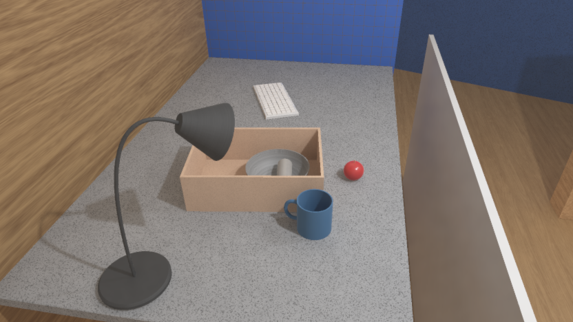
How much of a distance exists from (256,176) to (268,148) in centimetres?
26.0

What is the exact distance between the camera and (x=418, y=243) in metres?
1.717

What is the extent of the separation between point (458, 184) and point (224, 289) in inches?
27.75

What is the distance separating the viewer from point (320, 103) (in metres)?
1.692

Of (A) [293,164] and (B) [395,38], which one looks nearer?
(A) [293,164]

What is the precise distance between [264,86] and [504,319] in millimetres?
1309

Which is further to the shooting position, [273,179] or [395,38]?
[395,38]

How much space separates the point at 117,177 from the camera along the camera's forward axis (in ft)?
2.624

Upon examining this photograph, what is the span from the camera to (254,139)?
1.312 m

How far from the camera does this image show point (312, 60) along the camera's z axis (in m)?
2.060

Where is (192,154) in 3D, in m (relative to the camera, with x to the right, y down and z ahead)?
(-0.271, -0.019, 1.187)

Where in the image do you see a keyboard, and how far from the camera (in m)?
[275,101], 1.676 m

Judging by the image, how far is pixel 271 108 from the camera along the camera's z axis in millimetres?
1627

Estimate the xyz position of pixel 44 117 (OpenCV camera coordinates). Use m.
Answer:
(-0.618, -0.110, 1.055)

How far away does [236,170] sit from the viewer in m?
1.310

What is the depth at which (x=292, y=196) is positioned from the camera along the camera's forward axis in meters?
1.115

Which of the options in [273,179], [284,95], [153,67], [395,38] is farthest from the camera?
[395,38]

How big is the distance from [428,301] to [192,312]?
2.946 ft

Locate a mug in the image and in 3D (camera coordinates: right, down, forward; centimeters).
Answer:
(311, 220), at (6.2, 14.7, 101.9)
